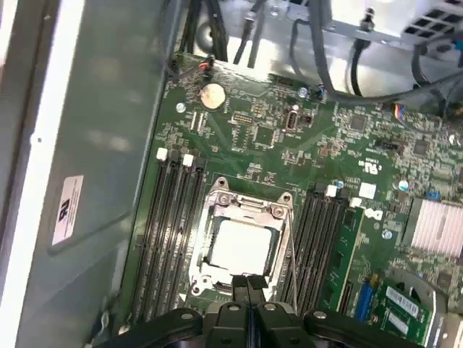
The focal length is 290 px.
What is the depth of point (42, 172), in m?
0.09
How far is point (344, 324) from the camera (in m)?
0.10
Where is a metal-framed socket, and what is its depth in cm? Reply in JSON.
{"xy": [217, 197], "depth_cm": 23.7}
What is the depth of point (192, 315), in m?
0.11
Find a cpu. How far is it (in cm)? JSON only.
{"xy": [242, 247], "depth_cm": 23.7}
